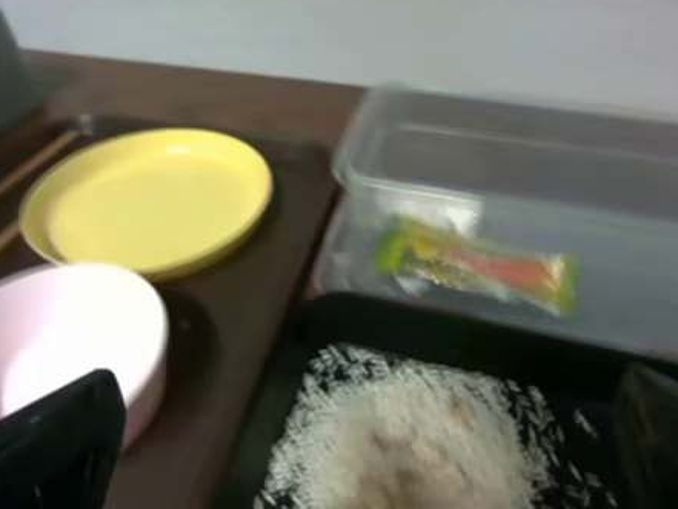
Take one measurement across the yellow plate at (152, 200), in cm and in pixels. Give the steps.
Real size ≈ 18.4 cm
Edges: (22, 204), (266, 204)
Apparent size = 266 - 22 = 244 px
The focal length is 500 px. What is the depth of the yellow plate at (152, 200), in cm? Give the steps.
Depth = focal length × real size / apparent size = 500 × 18.4 / 244 = 37.7 cm
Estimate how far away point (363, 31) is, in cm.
54.5
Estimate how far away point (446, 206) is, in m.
0.34
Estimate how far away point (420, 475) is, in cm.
24.2
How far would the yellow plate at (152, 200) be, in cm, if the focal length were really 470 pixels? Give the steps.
Depth = focal length × real size / apparent size = 470 × 18.4 / 244 = 35.4 cm
